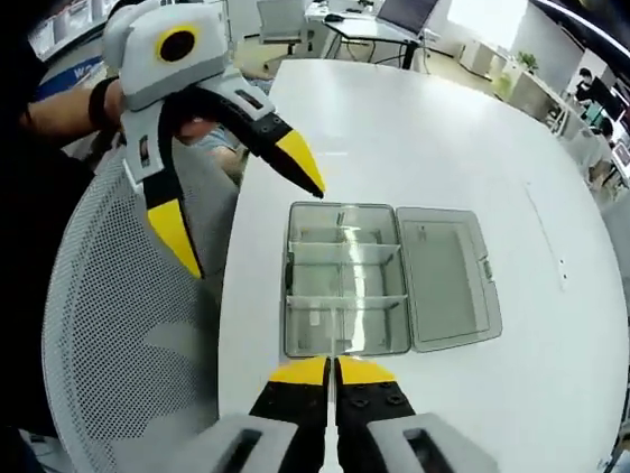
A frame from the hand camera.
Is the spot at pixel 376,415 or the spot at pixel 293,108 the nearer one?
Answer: the spot at pixel 376,415
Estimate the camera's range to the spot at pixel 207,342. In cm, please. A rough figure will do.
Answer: 25 centimeters
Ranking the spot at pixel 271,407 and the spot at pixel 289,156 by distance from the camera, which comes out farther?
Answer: the spot at pixel 289,156
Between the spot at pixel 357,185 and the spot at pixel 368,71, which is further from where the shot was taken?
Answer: the spot at pixel 368,71
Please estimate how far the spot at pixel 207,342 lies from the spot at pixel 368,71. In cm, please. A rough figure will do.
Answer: 75 centimeters
